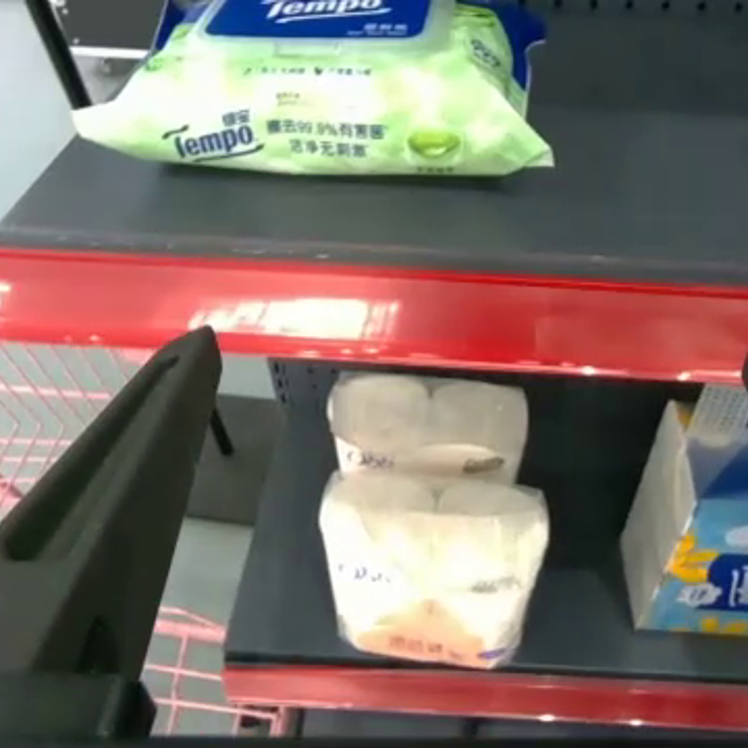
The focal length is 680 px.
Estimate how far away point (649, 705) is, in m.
0.574
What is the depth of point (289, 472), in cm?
68.1
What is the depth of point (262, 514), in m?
0.647
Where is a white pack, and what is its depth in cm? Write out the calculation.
Pixel: (433, 539)
Edge pixels: (328, 557), (534, 580)
Apparent size = sqrt((534 - 328)**2 + (580 - 557)**2) = 207 px
True size ~ 14.7 cm
Depth = focal length * true size / apparent size = 680 * 14.7 / 207 = 48.3 cm
